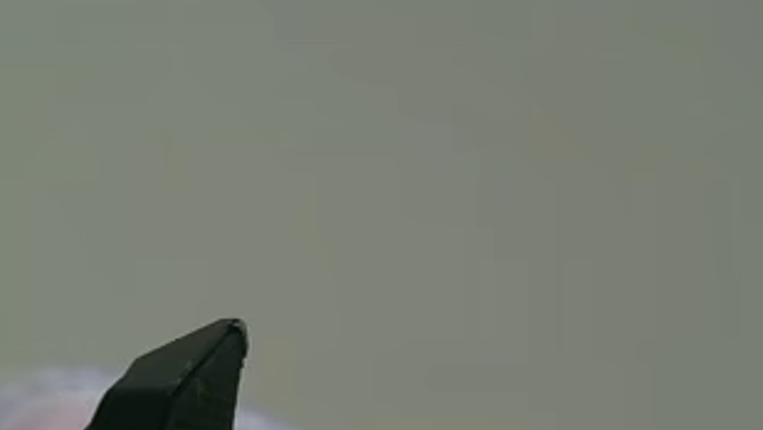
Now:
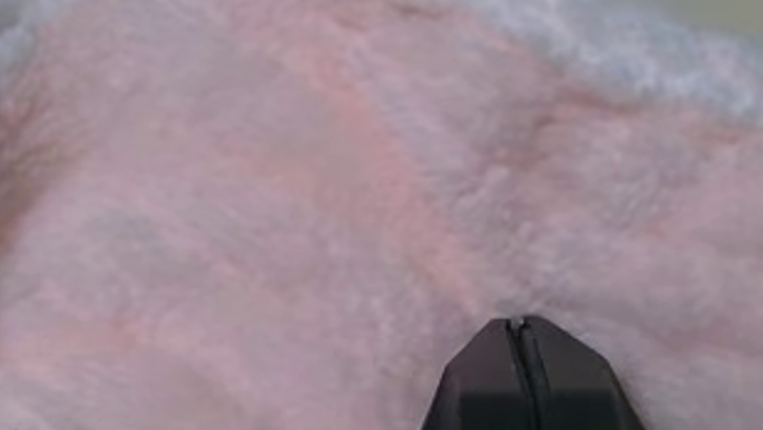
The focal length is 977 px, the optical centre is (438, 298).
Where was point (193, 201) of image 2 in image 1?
out of view
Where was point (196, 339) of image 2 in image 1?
out of view
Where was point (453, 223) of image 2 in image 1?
out of view
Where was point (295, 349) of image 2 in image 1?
out of view
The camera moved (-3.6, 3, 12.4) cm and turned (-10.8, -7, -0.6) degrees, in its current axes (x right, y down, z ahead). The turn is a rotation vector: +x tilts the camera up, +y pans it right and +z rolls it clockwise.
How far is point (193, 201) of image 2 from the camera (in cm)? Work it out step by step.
Match in image 1: out of view, so can't triangulate
Estimated depth ≈ 18.1 cm
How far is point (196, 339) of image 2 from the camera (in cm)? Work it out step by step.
Match in image 1: out of view, so can't triangulate
Estimated depth ≈ 17.3 cm
